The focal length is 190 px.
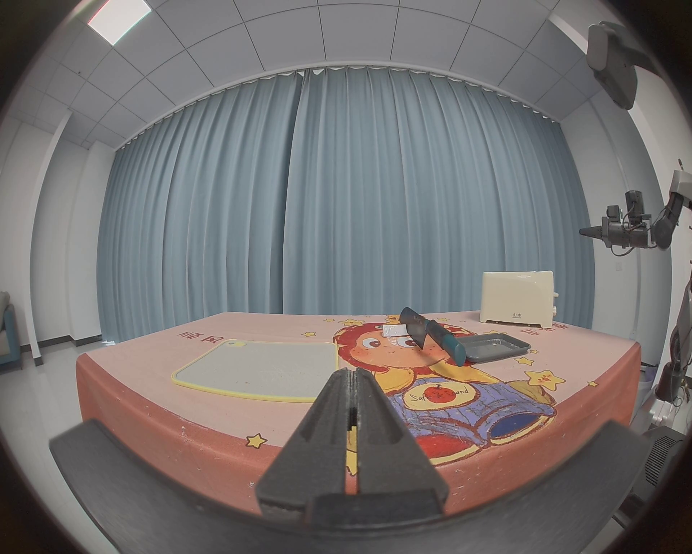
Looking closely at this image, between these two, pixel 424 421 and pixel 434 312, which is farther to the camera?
pixel 434 312

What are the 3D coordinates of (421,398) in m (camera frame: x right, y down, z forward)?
(0.092, 0.148, 0.193)

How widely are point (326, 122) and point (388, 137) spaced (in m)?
0.48

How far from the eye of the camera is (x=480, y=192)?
112.3 cm

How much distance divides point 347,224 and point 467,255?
0.85 meters

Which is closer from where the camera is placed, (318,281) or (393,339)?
(393,339)

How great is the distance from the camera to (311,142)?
46.62 inches

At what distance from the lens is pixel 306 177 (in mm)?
1175

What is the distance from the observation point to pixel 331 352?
1.111 feet

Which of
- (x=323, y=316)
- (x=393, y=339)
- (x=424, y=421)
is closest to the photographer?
(x=424, y=421)

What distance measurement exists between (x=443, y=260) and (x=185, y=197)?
208.3 cm

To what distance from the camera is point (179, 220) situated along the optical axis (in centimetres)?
121.5

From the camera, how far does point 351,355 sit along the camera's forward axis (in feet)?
1.09

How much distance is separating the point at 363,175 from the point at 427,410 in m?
1.28

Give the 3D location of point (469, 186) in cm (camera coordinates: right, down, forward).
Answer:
(89.8, -65.7, 113.5)

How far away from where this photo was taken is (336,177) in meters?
1.17

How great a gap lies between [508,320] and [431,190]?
1009 millimetres

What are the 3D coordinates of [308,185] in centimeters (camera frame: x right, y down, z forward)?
(-25.5, -61.5, 117.6)

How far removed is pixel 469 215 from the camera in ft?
3.76

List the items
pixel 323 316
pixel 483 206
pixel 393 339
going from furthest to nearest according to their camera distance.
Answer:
pixel 483 206 → pixel 323 316 → pixel 393 339

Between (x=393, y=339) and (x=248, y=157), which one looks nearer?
(x=393, y=339)

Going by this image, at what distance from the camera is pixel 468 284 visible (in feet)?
3.76

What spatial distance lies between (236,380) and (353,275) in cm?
97.7
